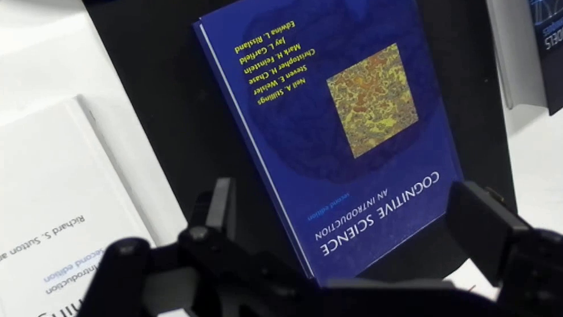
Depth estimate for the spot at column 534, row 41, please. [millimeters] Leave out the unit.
399
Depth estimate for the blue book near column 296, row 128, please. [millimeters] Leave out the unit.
312
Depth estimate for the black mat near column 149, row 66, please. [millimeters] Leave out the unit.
294
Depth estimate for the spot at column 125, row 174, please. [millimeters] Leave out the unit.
306
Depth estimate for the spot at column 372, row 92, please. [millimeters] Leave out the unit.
334
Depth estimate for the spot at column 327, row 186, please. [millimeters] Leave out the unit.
334
